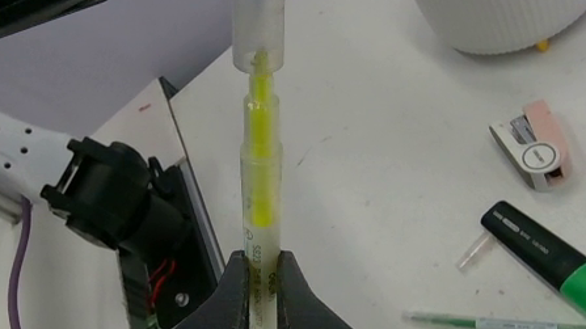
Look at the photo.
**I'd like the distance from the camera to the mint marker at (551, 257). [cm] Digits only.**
32.3

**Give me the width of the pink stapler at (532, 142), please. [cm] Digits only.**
3.7

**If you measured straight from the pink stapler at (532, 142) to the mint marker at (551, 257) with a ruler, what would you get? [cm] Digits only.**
8.7

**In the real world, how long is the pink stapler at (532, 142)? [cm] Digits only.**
5.6

